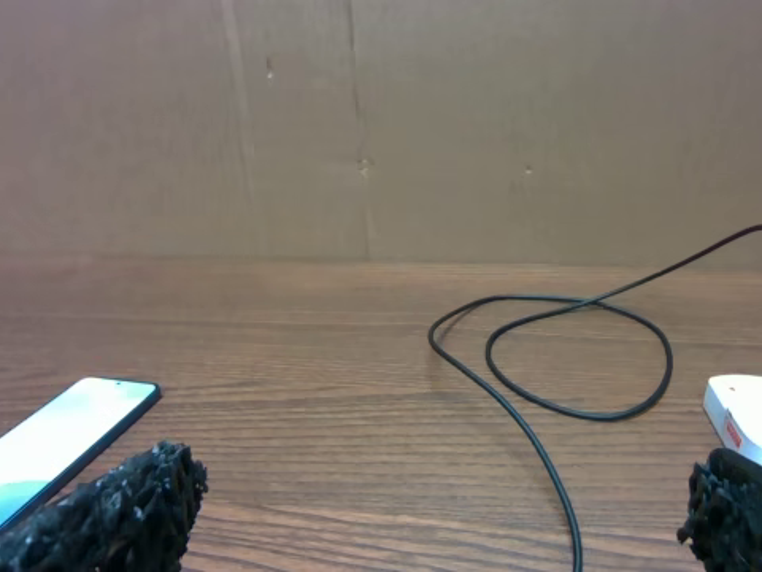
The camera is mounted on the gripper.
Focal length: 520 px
how much sideways and how much vertical for the gripper to target the phone
A rough figure will do. Tell me briefly. Correction is 28 cm to the left and 18 cm down.
Tell me whether the jaws would still fall short of the phone once pushed 8 cm along their axis. True or false? true
